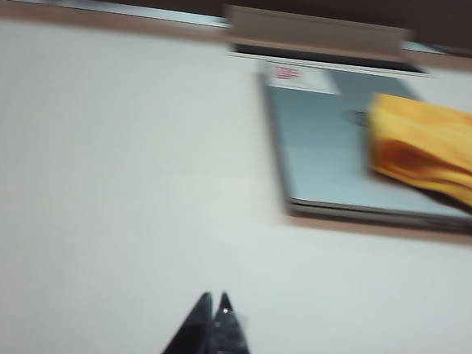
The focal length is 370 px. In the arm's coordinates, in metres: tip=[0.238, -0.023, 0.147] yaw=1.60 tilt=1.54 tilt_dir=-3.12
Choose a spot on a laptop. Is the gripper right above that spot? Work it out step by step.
Laptop: pixel (318, 105)
Spot straight below the gripper: below the image
Offset right in the image ~ 0.104 m
Offset up in the image ~ 0.375 m
Image right, in the arm's axes = (cos(yaw), sin(yaw)) = (cos(1.60), sin(1.60)) = (-0.029, 1.000)
Image up, in the arm's axes = (-sin(yaw), cos(yaw)) = (-1.000, -0.029)
Move = offset right * image right + offset up * image up = 0.104 * (-0.029, 1.000) + 0.375 * (-1.000, -0.029) = (-0.378, 0.093) m
New position = tip + move = (0.238, -0.023) + (-0.378, 0.093) = (-0.140, 0.070) m
Length of the move = sqrt((-0.378)**2 + 0.093**2) = 0.389 m
Lined up (within 0.02 m)? 0.389 >= 0.02, so no
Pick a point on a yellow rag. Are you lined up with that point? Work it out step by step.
Yellow rag: pixel (435, 148)
Spot straight below the gripper: below the image
Offset right in the image ~ 0.193 m
Offset up in the image ~ 0.247 m
Image right, in the arm's axes = (cos(yaw), sin(yaw)) = (cos(1.60), sin(1.60)) = (-0.029, 1.000)
Image up, in the arm's axes = (-sin(yaw), cos(yaw)) = (-1.000, -0.029)
Move = offset right * image right + offset up * image up = 0.193 * (-0.029, 1.000) + 0.247 * (-1.000, -0.029) = (-0.253, 0.186) m
New position = tip + move = (0.238, -0.023) + (-0.253, 0.186) = (-0.015, 0.163) m
Length of the move = sqrt((-0.253)**2 + 0.186**2) = 0.314 m
Lined up (within 0.02 m)? 0.314 >= 0.02, so no
